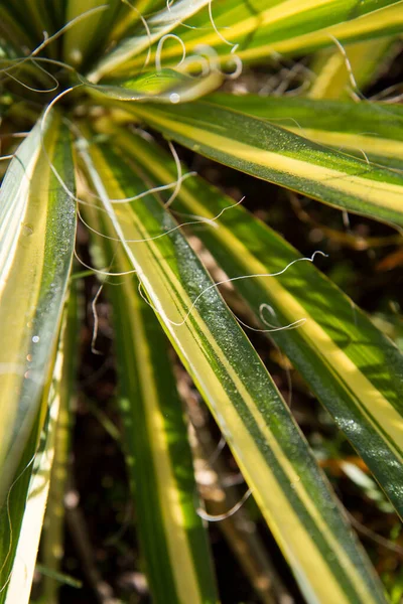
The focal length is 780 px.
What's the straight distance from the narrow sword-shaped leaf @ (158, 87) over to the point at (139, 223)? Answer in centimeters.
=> Somewhere around 6.9 centimeters.
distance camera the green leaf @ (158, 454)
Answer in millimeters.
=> Close to 407 millimeters.
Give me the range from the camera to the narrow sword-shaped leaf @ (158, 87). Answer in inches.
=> 12.7 inches from the camera.
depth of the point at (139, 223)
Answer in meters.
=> 0.366 meters.
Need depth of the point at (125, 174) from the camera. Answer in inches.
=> Around 15.9 inches.
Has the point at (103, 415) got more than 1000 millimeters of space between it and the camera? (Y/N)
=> N.
